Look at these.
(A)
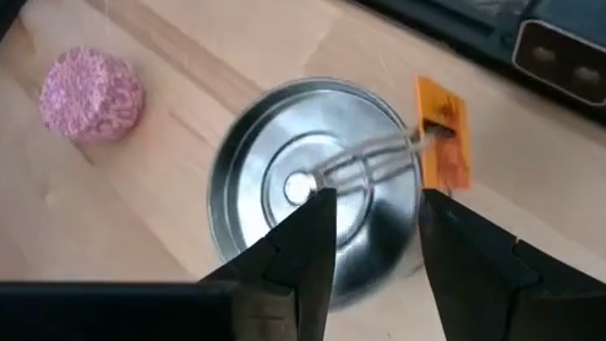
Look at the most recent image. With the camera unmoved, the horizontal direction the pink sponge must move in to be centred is right.
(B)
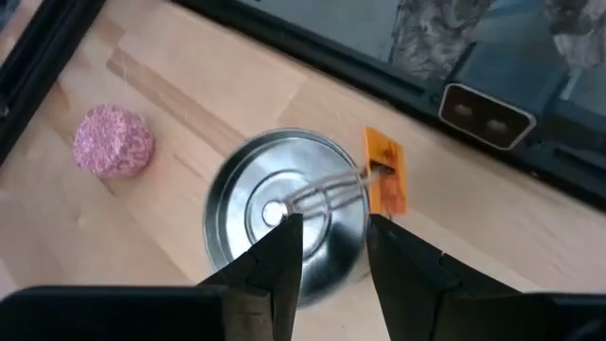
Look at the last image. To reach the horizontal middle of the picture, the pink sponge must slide right.
